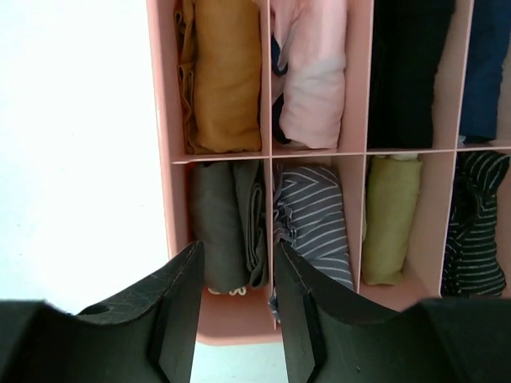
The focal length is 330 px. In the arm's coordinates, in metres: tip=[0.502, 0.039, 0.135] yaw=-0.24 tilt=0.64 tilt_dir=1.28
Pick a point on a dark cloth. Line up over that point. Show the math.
Dark cloth: pixel (411, 29)
Going straight down, the gripper lands at: (230, 203)
Offset right in the picture ≈ 0.110 m
Offset up in the picture ≈ 0.110 m
Picture right, in the arm's axes = (cos(yaw), sin(yaw)) = (cos(-0.24), sin(-0.24)) = (0.971, -0.238)
Picture up, in the arm's axes = (-sin(yaw), cos(yaw)) = (0.238, 0.971)
Move = offset right * picture right + offset up * picture up = 0.110 * (0.971, -0.238) + 0.110 * (0.238, 0.971) = (0.133, 0.081) m
Goal = tip + move = (0.502, 0.039) + (0.133, 0.081) = (0.635, 0.120) m
Distance to move = sqrt(0.133^2 + 0.081^2) = 0.156 m
Lined up to begin with (within 0.02 m)? 0.156 >= 0.02, so no
